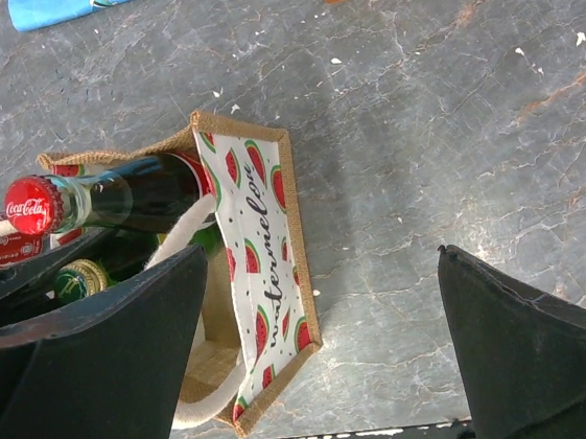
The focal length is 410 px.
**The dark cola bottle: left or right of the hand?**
left

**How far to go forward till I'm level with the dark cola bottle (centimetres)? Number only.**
7.1

